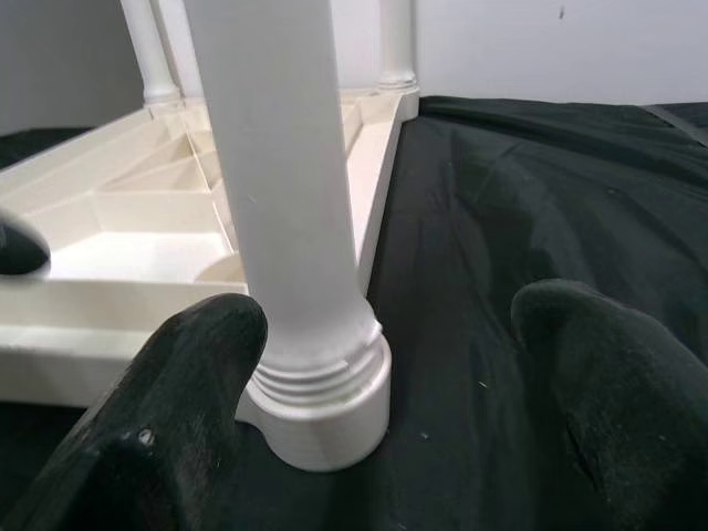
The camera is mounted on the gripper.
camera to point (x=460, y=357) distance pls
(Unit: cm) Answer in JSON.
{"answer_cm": 21.6}
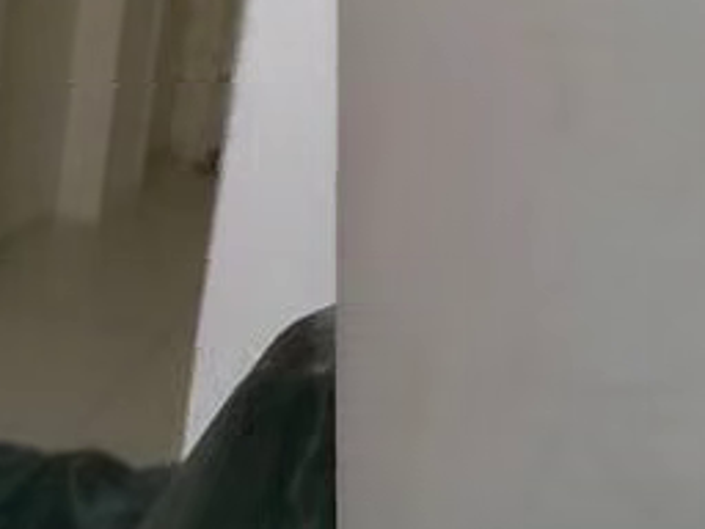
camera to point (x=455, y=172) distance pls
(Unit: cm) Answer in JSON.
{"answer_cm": 5.6}
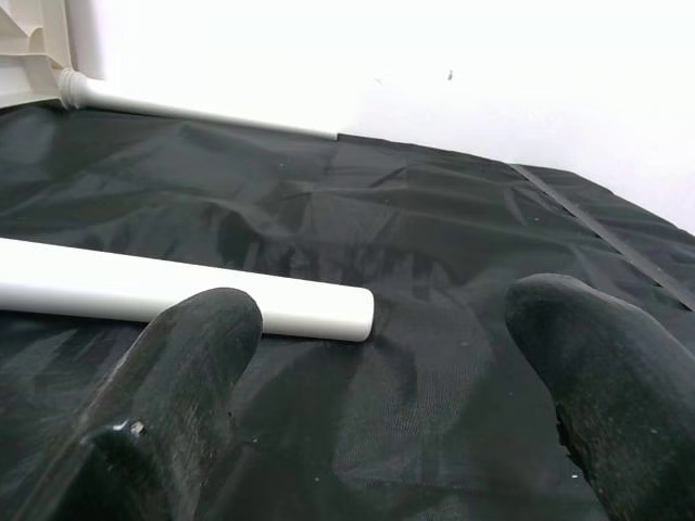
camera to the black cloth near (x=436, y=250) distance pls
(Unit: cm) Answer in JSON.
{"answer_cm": 32.1}
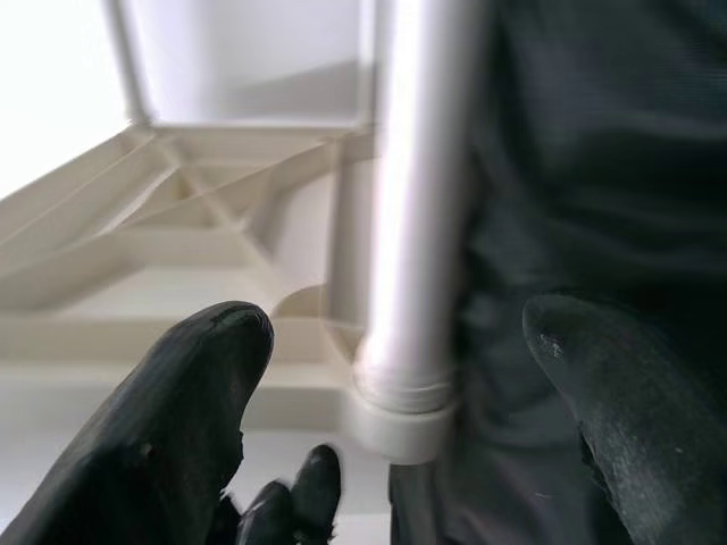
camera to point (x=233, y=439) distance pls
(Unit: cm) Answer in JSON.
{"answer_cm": 7.7}
